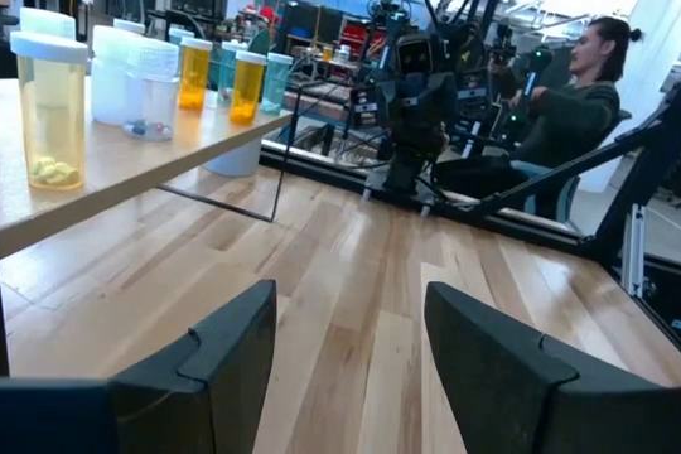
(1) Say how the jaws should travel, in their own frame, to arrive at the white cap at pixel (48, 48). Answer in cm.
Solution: Left 11.5 centimeters, then up 6.8 centimeters, then forward 7.3 centimeters.
